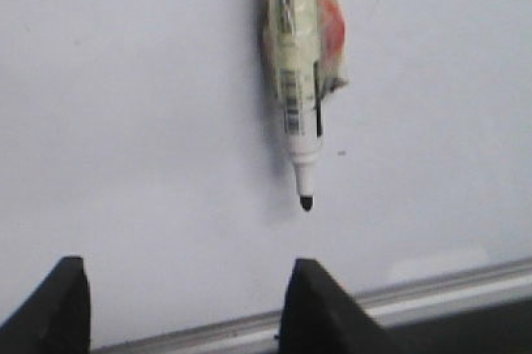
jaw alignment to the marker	right: 1.6 inches, then up: 0.7 inches
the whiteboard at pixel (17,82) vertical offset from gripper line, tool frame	up: 0.1 inches
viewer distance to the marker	8.4 inches
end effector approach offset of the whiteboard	5.1 inches
